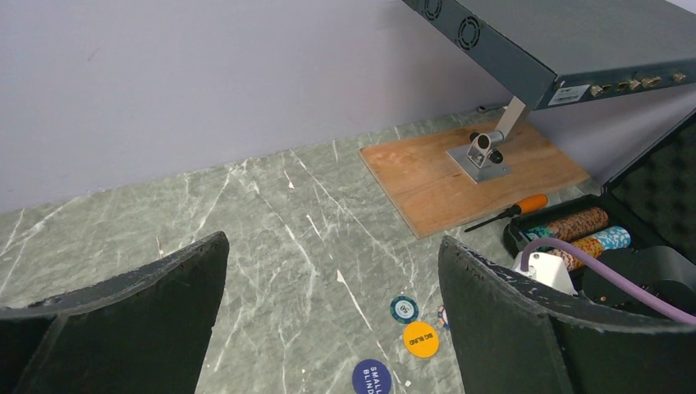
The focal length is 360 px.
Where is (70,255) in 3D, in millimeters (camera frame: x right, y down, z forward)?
(-378, 77, 480)

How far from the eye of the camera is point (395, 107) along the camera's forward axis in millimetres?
736

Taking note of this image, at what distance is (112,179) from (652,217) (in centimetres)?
88.6

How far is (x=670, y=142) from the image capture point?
0.572m

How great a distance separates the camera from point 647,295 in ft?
0.867

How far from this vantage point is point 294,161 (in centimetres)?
66.3

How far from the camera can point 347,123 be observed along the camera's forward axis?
705 mm

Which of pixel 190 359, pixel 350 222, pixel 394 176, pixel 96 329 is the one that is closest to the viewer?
pixel 96 329

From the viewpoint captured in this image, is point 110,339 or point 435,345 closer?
point 110,339

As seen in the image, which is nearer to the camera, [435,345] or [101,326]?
[101,326]

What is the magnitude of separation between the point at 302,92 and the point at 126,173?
31.3 cm

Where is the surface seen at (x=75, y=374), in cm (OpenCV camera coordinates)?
(-5.1, 3.3, 6.5)

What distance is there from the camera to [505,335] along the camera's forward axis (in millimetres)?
85

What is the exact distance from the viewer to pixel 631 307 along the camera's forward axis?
0.275 meters

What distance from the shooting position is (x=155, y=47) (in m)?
0.456

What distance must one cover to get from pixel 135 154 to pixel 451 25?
0.494 meters

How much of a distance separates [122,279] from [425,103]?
0.754 metres
